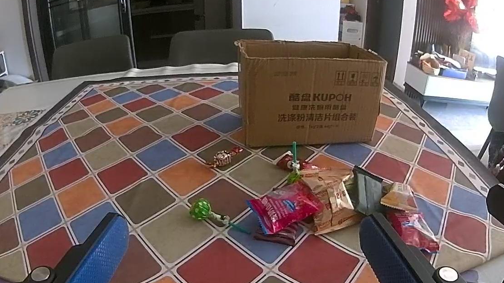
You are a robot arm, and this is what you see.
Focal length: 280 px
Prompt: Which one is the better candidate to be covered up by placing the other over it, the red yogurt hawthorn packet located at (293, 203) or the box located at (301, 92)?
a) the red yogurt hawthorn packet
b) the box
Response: a

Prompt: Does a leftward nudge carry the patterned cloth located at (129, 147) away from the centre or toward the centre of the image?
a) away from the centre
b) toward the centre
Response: a

